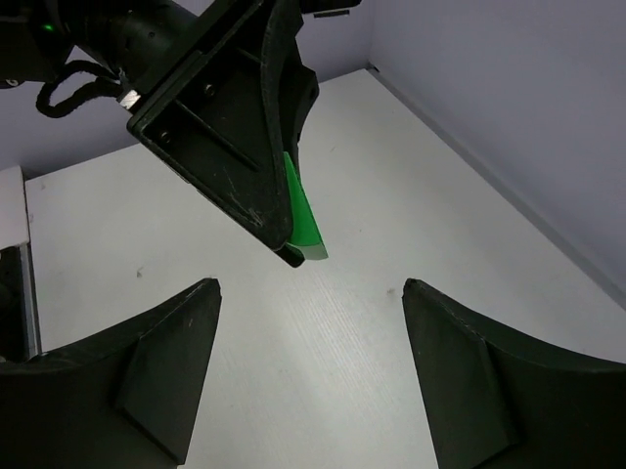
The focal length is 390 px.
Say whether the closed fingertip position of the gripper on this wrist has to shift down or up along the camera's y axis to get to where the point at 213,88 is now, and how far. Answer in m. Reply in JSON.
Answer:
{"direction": "up", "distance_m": 0.087}

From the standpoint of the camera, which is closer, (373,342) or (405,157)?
(373,342)

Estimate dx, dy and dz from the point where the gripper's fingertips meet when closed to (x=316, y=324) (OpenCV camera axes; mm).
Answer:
(9, 98, 348)

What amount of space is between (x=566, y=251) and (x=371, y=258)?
29.2 cm

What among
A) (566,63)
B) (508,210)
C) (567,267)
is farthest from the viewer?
(508,210)

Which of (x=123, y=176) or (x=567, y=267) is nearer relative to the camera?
(x=567, y=267)

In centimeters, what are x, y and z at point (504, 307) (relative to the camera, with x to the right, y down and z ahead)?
(25.7, 9.8, 50.5)

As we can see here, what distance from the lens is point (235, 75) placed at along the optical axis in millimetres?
181

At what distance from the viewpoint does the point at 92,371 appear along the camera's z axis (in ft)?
0.217

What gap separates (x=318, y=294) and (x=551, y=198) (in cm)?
39.2

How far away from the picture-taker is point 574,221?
56.7 cm

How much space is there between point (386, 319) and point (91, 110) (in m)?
0.614

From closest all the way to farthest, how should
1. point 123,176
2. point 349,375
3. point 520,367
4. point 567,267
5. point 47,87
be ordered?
point 520,367
point 47,87
point 349,375
point 567,267
point 123,176

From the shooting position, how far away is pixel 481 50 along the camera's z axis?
0.604 metres

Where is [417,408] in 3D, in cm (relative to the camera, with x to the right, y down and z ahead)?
(12.2, 20.0, 43.5)

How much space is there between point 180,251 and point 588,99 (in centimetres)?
58.9

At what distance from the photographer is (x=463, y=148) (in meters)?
0.699

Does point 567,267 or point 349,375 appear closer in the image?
point 349,375

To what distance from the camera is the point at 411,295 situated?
136 mm

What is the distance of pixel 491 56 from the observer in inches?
23.36

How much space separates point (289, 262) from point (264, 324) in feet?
1.064

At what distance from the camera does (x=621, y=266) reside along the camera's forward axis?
1.722 feet

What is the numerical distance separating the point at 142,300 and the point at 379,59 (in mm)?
699

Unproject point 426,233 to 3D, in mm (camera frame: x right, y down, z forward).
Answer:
(176, 0, 578)

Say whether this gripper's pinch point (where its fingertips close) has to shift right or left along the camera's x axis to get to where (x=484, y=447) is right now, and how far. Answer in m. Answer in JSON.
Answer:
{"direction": "right", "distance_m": 0.036}

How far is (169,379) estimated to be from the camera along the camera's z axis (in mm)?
100

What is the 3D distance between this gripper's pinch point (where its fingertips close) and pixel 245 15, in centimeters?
12.7
